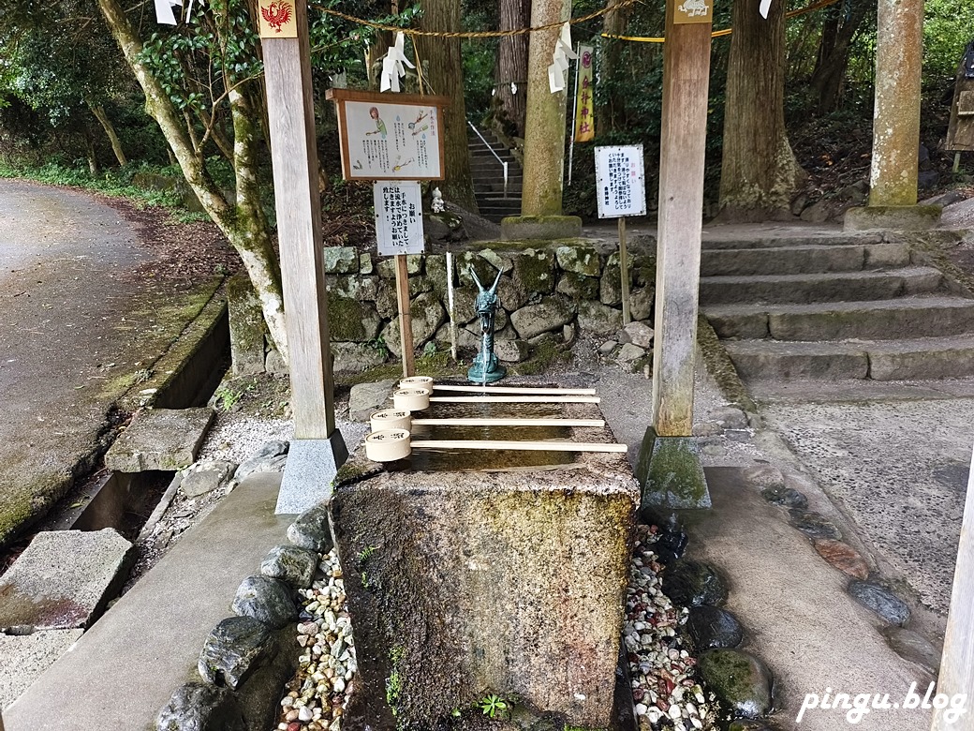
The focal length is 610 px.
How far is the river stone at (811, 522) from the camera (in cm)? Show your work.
Opposite edges: (789, 508), (838, 539)
Actual size ~ 29.2 cm
Size in pixels = sqrt((838 - 789)**2 + (539 - 508)**2) = 58 px
Distance from the camera = focal length * actual size / size in pixels = 610 * 29.2 / 58 = 307.1 cm
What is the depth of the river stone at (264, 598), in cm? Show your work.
Opposite edges: (234, 595), (298, 616)
Actual size ~ 26.5 cm
Size in pixels = sqrt((298 - 234)**2 + (616 - 595)**2) = 67 px
Distance from the camera = focal length * actual size / size in pixels = 610 * 26.5 / 67 = 241.3 cm
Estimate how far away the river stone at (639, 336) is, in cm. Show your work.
Opposite edges: (621, 334), (654, 334)
Actual size ~ 30.5 cm
Size in pixels = 654 - 621 = 33 px
Distance from the camera = focal length * actual size / size in pixels = 610 * 30.5 / 33 = 563.8 cm
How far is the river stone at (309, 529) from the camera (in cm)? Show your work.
Opposite edges: (319, 503), (319, 554)
Actual size ~ 23.9 cm
Size in pixels = 554 - 503 = 51 px
Distance from the camera = focal length * actual size / size in pixels = 610 * 23.9 / 51 = 285.9 cm
